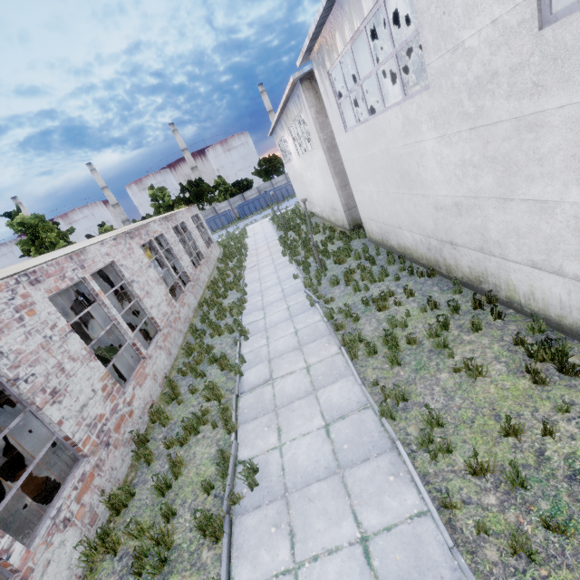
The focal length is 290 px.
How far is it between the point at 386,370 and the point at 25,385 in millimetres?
7270

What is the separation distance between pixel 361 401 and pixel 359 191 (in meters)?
9.43

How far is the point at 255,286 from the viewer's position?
50.0 ft

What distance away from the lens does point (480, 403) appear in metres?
4.93

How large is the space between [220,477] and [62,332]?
5.02 meters

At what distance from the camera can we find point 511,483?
372 cm

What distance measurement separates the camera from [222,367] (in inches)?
358

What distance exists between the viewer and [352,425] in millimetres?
5562

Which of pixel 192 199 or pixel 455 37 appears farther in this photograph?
pixel 192 199

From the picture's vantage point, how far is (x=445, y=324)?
6.65 metres

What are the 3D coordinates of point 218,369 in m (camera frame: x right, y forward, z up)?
(-2.30, 9.39, -2.57)

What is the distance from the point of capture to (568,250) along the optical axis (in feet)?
15.2

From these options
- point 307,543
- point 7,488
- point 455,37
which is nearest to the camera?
point 307,543

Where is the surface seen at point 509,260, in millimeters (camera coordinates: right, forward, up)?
(4500, 5938, 603)

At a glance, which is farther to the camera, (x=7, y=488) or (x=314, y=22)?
(x=314, y=22)

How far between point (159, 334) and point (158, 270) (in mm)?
27574

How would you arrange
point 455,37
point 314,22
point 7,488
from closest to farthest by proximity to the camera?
1. point 455,37
2. point 7,488
3. point 314,22

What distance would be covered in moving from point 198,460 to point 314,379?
313cm

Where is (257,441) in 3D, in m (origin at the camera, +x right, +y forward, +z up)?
(-0.68, 6.15, -3.22)

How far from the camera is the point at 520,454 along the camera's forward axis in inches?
160

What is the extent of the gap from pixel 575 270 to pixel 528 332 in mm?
1604

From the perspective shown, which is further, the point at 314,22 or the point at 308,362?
the point at 314,22

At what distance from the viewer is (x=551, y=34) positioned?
3.64 metres
